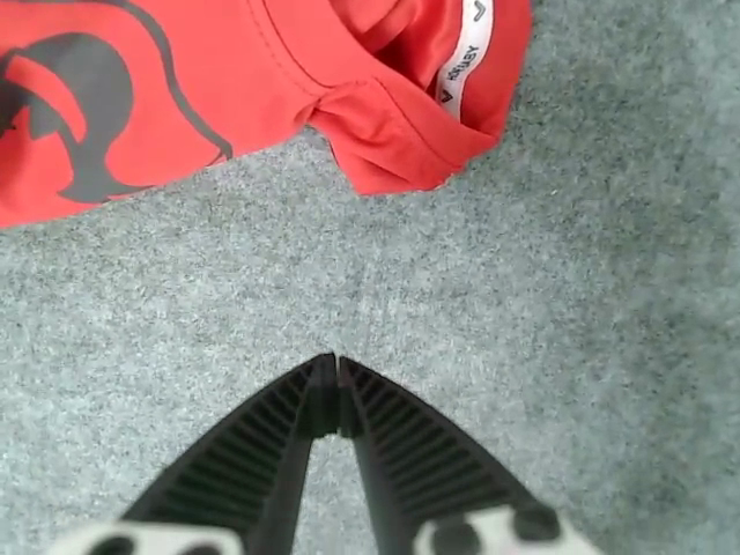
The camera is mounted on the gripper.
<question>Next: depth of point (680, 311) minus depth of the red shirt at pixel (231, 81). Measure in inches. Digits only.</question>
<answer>2.6</answer>
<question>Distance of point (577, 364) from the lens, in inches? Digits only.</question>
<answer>9.0</answer>
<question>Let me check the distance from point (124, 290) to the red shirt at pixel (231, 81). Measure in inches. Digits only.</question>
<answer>4.6</answer>
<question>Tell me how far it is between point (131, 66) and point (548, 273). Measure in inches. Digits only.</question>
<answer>6.8</answer>
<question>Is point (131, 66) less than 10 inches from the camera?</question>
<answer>yes</answer>
